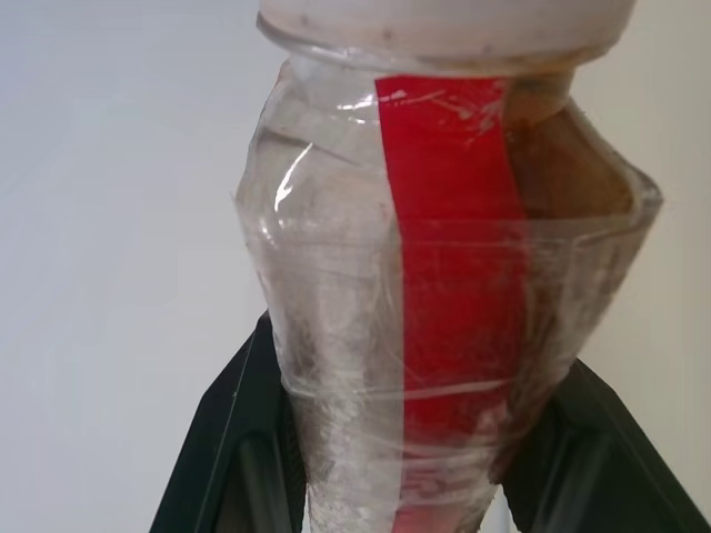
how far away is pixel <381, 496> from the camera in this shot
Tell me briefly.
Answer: Seen from the camera, pixel <381, 496> lies at a depth of 7.0 cm.
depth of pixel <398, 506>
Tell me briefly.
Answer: The range from the camera to pixel <398, 506> is 7.1 cm.
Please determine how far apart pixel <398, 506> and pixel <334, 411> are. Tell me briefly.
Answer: Taking depth into account, pixel <398, 506> and pixel <334, 411> are 2.2 cm apart.
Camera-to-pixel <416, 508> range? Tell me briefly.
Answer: Pixel <416, 508> appears at a camera distance of 7.1 cm.
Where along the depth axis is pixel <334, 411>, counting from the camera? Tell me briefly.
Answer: In camera coordinates, pixel <334, 411> has a depth of 6.4 cm.
